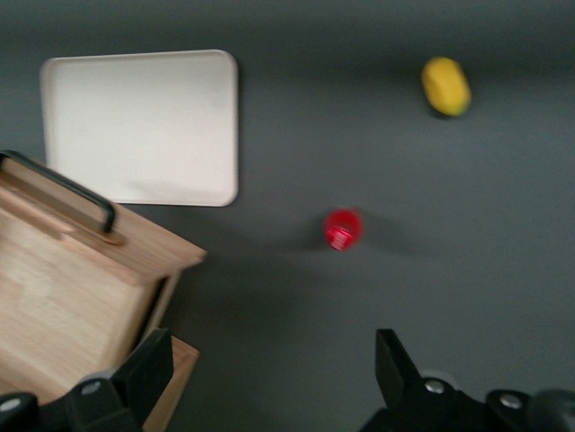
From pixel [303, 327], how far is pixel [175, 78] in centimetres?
Around 49.9 centimetres, point to point.
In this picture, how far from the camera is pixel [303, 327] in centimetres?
Somewhere near 63.1 centimetres.
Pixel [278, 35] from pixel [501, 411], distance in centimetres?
60.0 centimetres or so.
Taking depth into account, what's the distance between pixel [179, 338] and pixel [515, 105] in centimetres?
It's about 71.2 centimetres.
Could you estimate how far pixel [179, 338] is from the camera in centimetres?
That's 67.2 centimetres.
